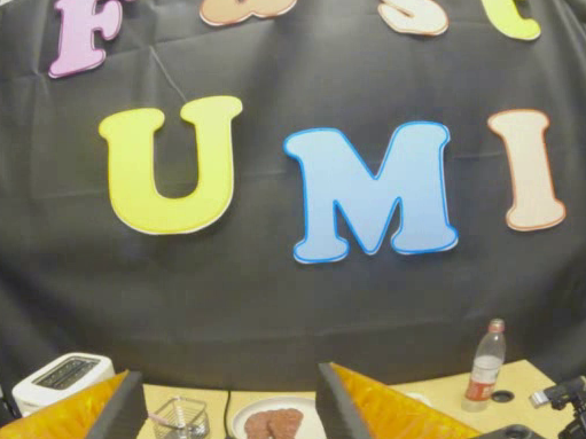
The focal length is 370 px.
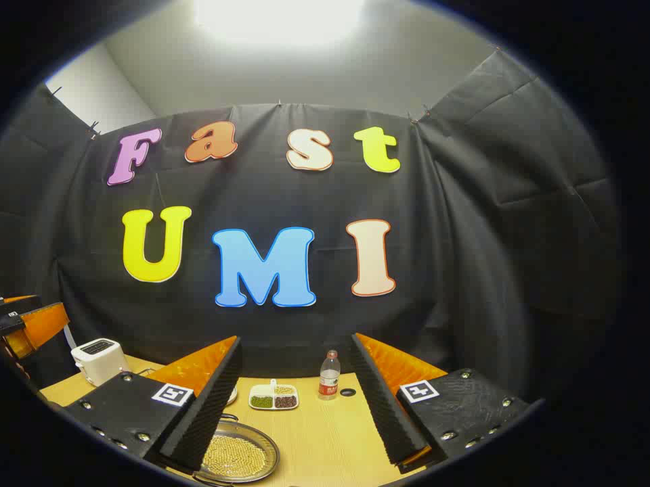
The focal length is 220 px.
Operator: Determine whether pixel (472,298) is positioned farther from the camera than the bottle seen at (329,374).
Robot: yes
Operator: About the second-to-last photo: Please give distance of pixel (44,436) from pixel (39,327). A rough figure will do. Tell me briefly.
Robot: The distance is about 987 millimetres.
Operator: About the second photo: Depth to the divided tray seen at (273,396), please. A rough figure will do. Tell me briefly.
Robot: Looks like 513 millimetres.
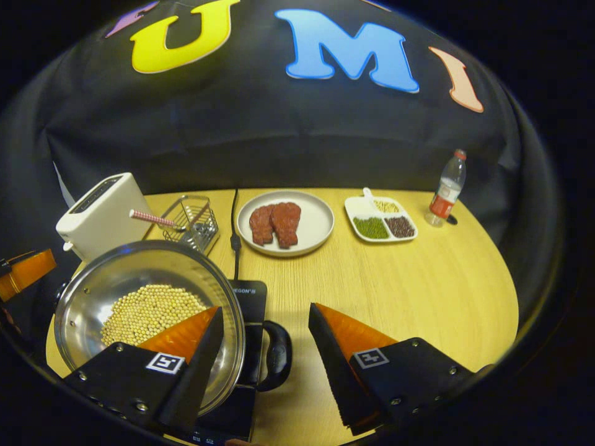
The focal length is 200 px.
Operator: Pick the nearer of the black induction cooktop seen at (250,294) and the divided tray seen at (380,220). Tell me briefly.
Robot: It looks like the black induction cooktop is nearer.
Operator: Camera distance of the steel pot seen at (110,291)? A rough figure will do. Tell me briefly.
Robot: Close to 168 millimetres.
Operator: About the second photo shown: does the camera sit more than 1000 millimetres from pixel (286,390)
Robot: no
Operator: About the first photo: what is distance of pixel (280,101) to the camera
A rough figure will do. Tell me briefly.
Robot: 791 millimetres, roughly.
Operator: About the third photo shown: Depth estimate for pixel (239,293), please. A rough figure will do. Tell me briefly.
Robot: It's 230 millimetres away.
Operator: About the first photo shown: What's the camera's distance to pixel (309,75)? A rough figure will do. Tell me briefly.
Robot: Looks like 789 millimetres.
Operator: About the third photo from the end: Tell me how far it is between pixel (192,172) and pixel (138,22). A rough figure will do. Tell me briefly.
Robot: 519 millimetres or so.
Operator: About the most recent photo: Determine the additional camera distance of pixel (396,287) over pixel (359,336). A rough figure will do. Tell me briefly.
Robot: 210 millimetres more distance.
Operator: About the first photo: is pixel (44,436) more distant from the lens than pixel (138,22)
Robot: no
